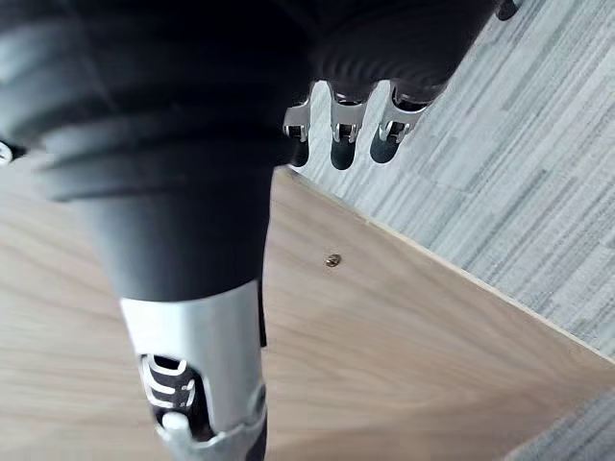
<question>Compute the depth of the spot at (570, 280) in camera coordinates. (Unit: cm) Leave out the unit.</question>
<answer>54.9</answer>
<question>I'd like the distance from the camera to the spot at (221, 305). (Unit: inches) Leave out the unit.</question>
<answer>2.4</answer>
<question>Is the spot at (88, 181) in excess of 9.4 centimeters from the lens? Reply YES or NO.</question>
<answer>NO.</answer>
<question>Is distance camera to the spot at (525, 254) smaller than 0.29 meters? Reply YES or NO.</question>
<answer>NO.</answer>
